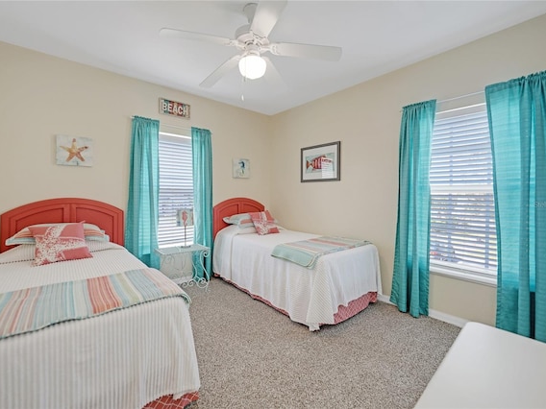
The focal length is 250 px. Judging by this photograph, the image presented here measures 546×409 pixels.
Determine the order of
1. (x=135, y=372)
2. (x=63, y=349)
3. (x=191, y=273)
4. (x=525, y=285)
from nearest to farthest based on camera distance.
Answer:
1. (x=63, y=349)
2. (x=135, y=372)
3. (x=525, y=285)
4. (x=191, y=273)

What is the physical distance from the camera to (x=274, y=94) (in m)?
3.67

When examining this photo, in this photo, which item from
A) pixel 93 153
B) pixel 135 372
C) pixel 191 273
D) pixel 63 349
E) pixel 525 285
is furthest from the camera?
pixel 191 273

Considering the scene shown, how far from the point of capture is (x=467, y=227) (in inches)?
100

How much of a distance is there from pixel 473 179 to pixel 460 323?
1.40 metres

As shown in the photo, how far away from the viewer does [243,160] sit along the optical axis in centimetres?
420

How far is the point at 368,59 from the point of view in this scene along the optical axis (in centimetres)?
278

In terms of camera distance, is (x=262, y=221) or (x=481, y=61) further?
(x=262, y=221)

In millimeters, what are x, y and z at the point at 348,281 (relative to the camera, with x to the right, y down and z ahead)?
(763, 791, 2614)

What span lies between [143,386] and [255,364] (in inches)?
33.5

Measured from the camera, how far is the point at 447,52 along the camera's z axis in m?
2.61

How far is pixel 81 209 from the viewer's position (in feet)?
8.90

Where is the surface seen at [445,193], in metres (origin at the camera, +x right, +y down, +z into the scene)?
(1.76, -0.11, 2.67)

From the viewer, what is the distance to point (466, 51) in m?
2.49

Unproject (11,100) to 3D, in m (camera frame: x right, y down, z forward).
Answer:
(-2.59, -1.03, 2.35)

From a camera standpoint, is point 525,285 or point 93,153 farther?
point 93,153

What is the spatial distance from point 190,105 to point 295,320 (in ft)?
10.3

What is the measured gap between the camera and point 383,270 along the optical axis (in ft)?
10.2

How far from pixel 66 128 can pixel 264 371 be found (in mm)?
3110

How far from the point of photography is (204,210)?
11.9 feet

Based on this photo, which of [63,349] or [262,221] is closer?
[63,349]

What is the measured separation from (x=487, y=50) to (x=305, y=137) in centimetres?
220

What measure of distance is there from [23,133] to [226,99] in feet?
8.09
